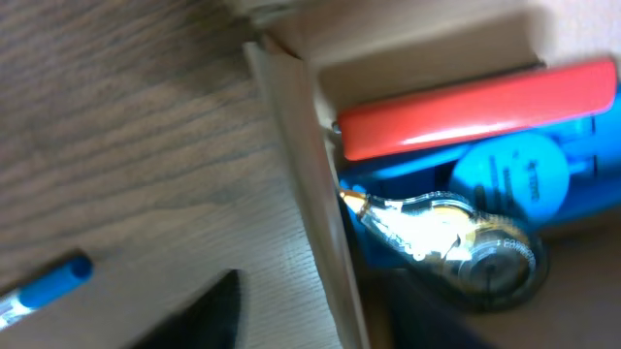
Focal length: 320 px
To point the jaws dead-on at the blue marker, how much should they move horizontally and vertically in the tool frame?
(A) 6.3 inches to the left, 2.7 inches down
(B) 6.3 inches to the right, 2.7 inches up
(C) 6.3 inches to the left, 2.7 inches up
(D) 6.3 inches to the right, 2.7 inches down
(A)

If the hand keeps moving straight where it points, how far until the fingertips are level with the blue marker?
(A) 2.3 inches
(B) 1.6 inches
(A)

